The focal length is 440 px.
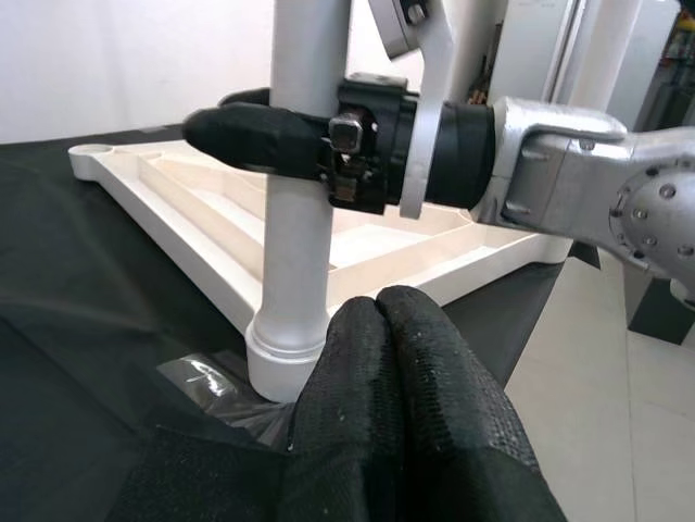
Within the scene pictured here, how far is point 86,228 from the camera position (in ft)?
1.40

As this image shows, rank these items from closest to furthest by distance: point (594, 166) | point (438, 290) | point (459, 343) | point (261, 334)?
point (459, 343), point (594, 166), point (261, 334), point (438, 290)

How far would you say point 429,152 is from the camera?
0.18 m

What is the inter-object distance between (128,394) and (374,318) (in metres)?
0.21

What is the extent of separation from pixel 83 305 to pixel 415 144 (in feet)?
0.87

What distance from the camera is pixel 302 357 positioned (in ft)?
0.78

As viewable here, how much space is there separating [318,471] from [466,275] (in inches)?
12.50

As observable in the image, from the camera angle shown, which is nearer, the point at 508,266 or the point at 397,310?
the point at 397,310

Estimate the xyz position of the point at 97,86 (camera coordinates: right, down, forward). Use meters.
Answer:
(-0.459, -0.314, 0.801)

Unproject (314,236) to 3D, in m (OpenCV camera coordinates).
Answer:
(-0.017, -0.011, 0.213)

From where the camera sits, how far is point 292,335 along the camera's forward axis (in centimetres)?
23.6

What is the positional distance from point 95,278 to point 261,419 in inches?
7.89

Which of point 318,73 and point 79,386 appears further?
point 79,386

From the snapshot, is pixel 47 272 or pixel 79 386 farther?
pixel 47 272

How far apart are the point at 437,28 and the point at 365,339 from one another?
13.2cm

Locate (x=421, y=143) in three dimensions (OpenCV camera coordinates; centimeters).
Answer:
(2.8, -4.6, 17.6)

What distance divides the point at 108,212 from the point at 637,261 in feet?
1.55

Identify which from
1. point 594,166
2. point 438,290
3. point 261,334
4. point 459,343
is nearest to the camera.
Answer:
point 459,343

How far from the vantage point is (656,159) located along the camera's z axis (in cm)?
16.9

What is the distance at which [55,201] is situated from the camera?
1.605 feet

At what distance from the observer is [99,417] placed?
225 millimetres

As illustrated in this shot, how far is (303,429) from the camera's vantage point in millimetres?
64

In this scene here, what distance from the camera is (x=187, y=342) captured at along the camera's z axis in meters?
0.28
